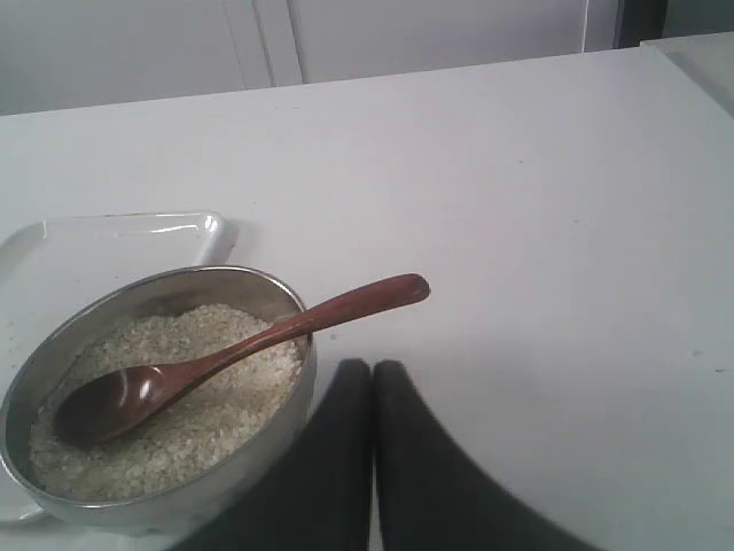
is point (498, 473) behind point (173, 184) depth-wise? No
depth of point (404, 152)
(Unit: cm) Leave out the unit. 57.1
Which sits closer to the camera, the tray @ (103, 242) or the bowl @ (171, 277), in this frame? bowl
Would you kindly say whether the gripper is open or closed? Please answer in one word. Closed
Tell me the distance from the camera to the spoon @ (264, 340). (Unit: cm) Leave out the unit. 26.1
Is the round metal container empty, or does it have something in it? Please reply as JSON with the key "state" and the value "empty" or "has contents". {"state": "has contents"}
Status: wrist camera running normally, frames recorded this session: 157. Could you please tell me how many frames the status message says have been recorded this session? The status message says 157 frames have been recorded this session.
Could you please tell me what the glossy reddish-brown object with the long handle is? It is a spoon that looks to be made of wood.
